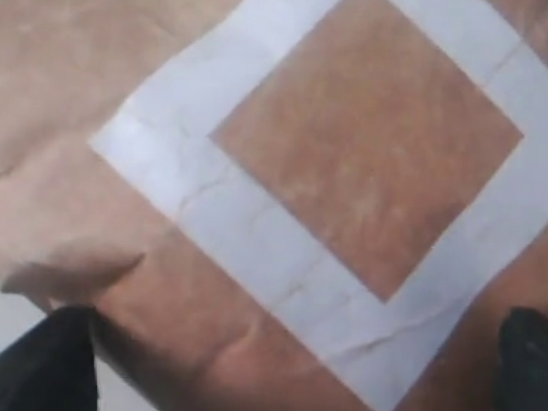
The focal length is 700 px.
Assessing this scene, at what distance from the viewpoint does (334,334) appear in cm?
10.8

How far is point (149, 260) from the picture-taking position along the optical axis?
0.105m

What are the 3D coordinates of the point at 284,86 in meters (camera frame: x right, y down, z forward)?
(0.002, -0.019, 0.108)

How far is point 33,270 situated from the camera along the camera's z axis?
105mm

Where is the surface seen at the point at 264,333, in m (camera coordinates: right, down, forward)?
(-0.001, 0.019, 0.106)

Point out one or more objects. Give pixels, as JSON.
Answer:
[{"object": "brown labelled pouch", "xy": [361, 130]}]

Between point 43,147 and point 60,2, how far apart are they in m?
0.024

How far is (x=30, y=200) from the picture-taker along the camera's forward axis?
4.13 inches

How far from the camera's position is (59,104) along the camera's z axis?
10.7cm

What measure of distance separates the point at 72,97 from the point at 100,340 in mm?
39

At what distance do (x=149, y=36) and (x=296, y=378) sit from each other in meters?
0.057

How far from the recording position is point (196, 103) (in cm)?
10.7

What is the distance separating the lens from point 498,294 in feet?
0.386

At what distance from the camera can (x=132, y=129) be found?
10.6cm

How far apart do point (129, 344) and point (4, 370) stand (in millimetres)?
19
